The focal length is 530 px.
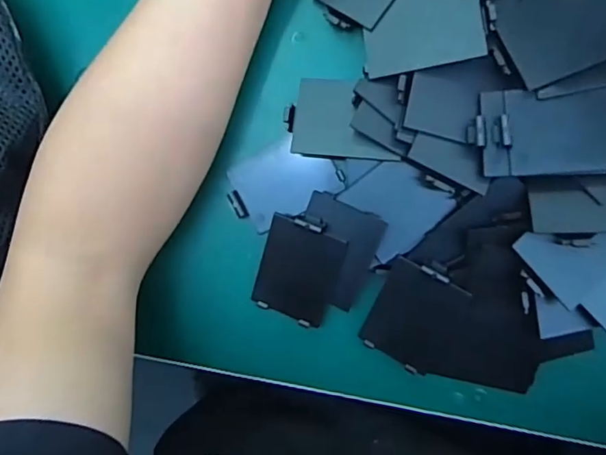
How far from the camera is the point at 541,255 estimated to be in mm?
276

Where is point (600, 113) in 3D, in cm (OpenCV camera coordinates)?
(15.0, -5.7, 26.7)

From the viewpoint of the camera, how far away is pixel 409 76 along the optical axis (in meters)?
0.277

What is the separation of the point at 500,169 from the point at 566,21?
0.085m

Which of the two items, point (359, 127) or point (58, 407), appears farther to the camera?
point (359, 127)

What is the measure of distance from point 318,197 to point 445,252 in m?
0.076

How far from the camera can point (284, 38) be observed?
0.309 m

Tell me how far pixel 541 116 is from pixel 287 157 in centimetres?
14.1

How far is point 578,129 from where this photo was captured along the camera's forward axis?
268mm

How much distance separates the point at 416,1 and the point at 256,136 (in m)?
0.115

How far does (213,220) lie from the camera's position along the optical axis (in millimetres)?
319

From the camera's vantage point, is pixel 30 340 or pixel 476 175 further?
pixel 476 175

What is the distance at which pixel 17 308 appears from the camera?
255mm

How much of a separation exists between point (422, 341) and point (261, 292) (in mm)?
99

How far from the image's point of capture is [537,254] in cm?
27.5

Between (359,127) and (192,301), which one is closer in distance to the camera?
(359,127)

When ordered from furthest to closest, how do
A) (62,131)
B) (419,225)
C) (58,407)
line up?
(419,225) → (62,131) → (58,407)

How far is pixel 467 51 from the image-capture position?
0.888 ft

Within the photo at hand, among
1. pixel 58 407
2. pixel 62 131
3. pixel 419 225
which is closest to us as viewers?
pixel 58 407

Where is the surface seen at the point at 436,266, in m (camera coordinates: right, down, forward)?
(0.073, 0.021, 0.290)

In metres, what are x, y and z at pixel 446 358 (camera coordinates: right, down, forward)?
(0.083, 0.076, 0.309)

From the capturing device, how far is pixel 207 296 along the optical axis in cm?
32.0

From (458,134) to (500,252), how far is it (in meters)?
0.066
